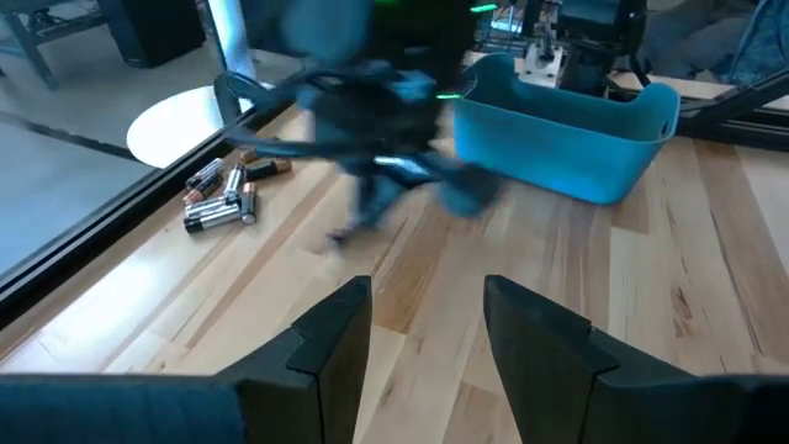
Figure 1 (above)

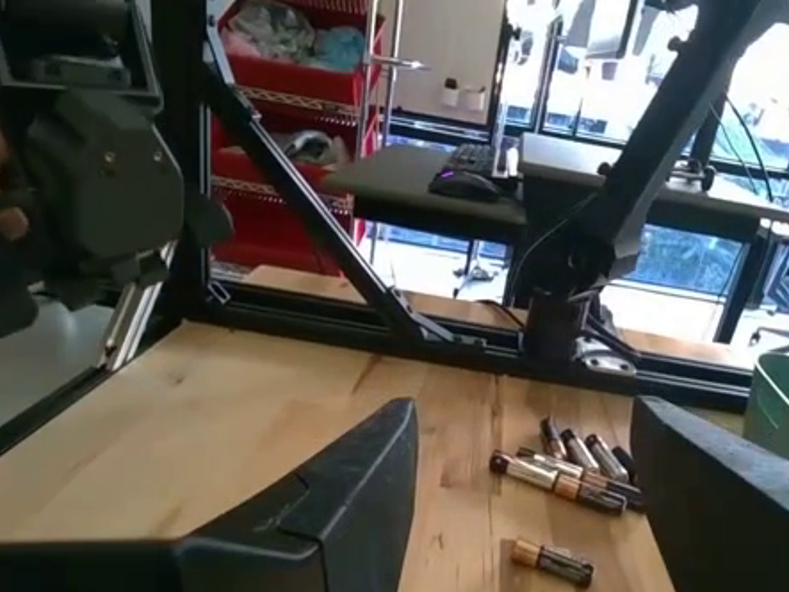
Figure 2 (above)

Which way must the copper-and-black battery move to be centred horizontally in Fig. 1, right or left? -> right
